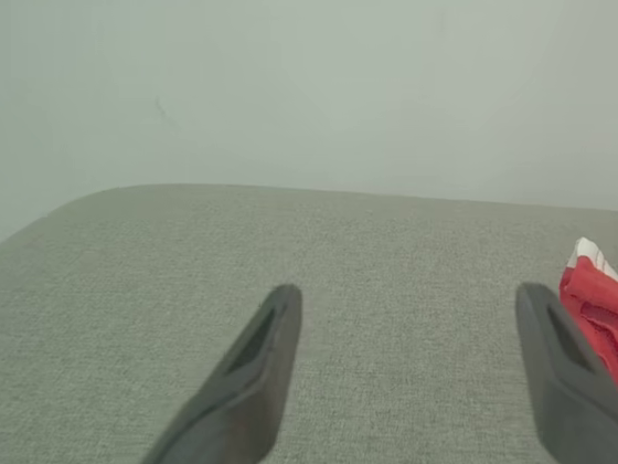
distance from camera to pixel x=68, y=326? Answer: Estimated at 33.1 cm.
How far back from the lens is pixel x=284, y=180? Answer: 69.6 cm.
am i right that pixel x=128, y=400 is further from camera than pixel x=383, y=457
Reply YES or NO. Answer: YES
